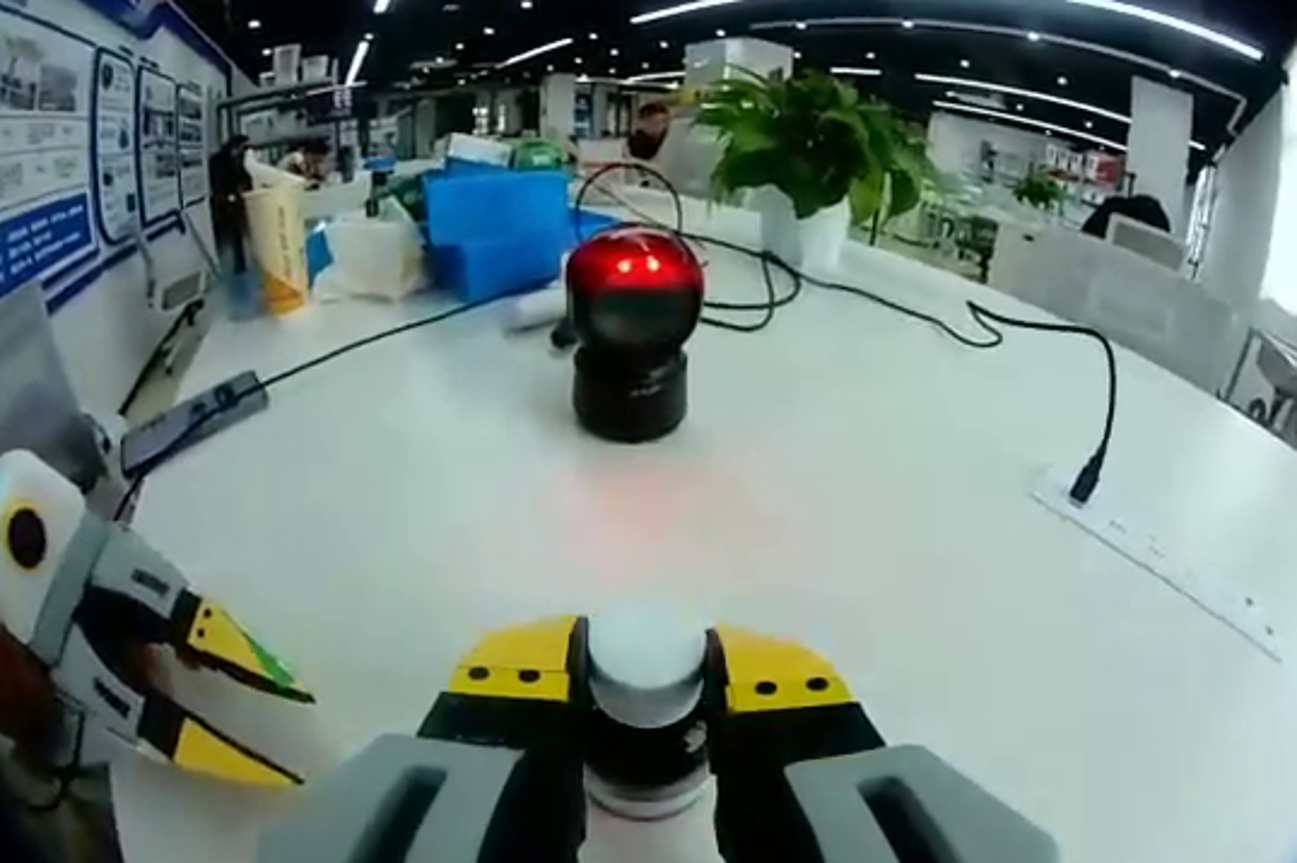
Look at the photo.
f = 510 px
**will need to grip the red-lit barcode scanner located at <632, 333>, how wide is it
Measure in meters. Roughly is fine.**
0.07m

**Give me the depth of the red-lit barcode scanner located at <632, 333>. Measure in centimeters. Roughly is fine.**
31cm

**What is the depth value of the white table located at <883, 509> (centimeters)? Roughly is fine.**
29cm

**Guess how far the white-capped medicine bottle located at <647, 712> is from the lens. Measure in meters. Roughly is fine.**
0.09m

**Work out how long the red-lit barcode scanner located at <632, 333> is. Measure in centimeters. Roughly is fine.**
14cm

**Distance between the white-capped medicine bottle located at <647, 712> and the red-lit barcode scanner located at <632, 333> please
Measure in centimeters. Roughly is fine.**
24cm

